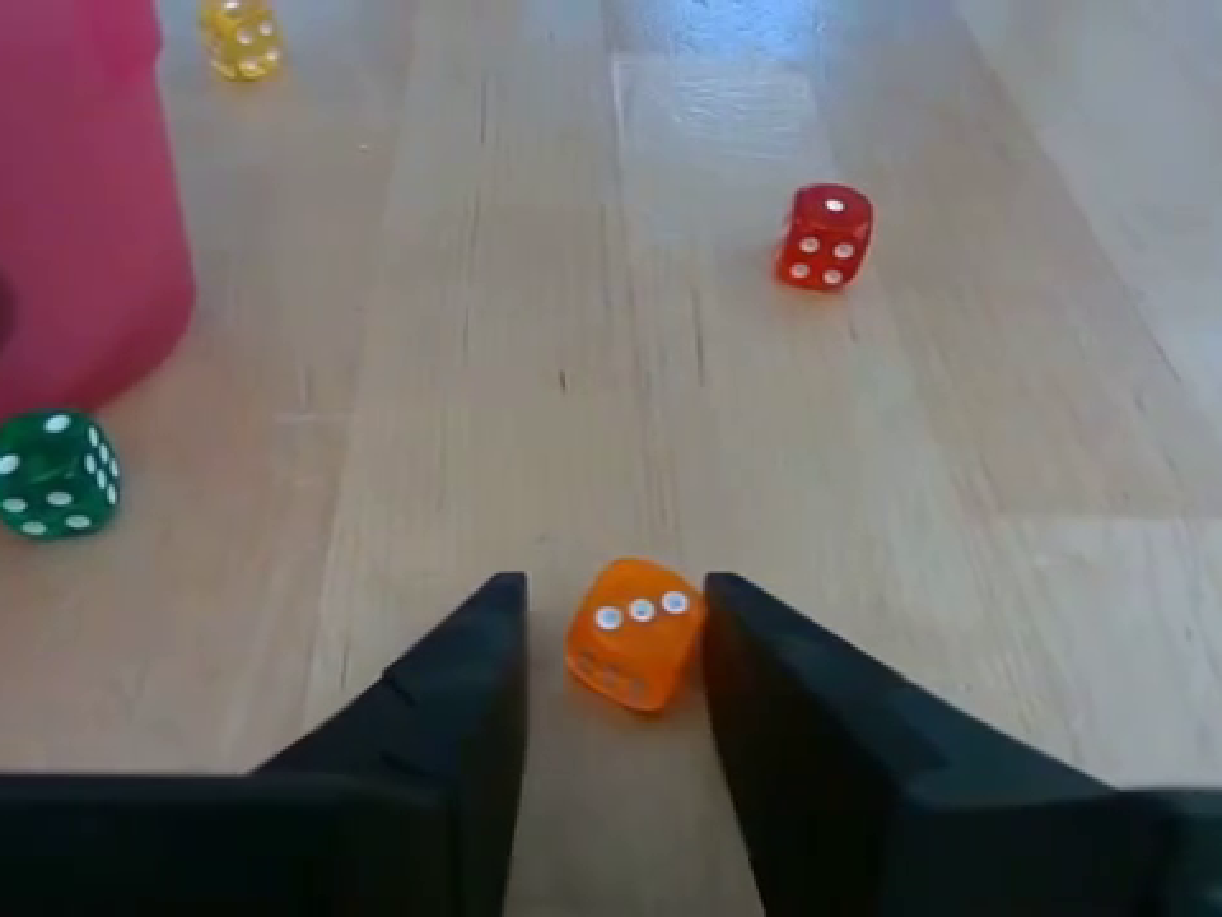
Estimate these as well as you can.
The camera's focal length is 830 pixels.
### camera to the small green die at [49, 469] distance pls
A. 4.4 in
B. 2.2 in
A

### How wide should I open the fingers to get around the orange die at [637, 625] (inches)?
0.5 in

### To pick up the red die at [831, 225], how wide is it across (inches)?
0.5 in

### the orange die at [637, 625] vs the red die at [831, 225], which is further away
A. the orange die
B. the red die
B

